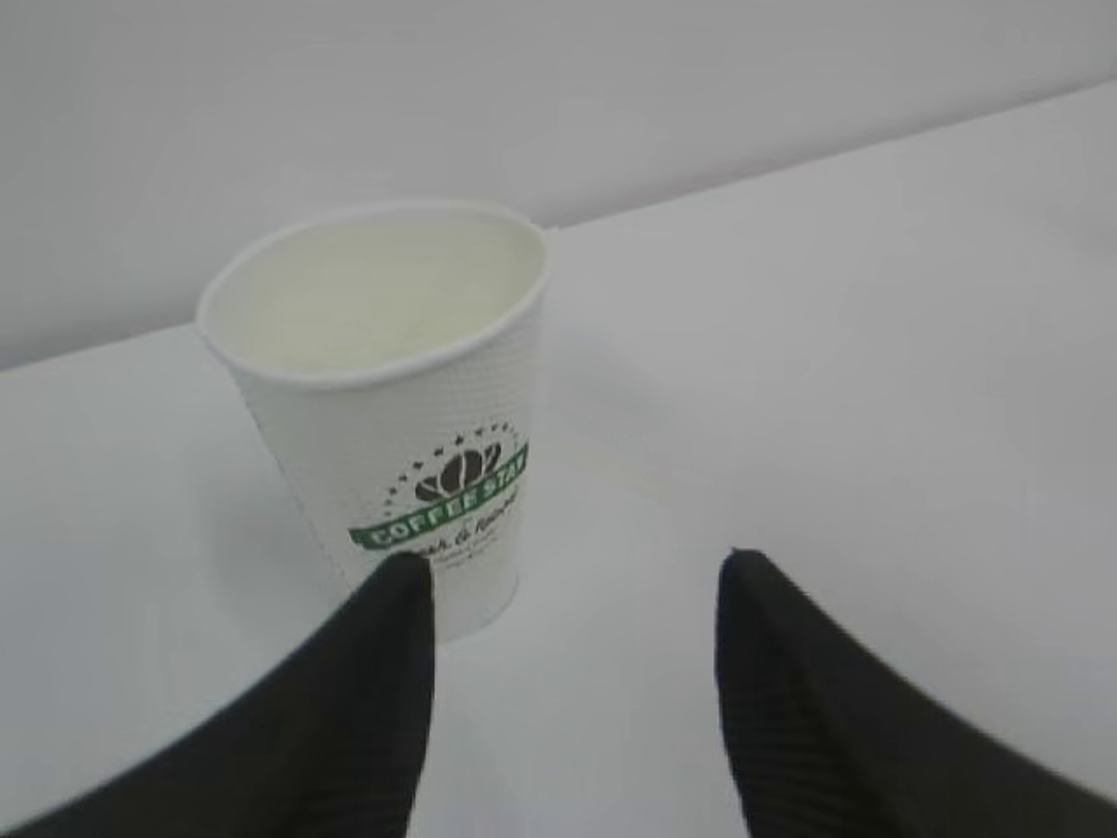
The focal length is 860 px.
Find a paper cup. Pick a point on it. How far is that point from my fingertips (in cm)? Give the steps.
Where the fingertips would meet: pixel (578, 644), depth ≈ 12.0 cm
Paper cup: pixel (402, 453), depth ≈ 20.6 cm
Forward = object depth - fingertip depth = 20.6 - 12.0 = 8.6 cm
Right of the fingertips ≈ -4.0 cm
Down from the fingertips ≈ -2.0 cm
Distance = sqrt(forward^2 + right^2 + down^2) = sqrt(8.6^2 + (-4.0)^2 + (-2.0)^2) = 9.7 cm
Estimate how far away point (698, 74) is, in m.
0.510
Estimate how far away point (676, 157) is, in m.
0.539
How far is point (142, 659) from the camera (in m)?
0.264
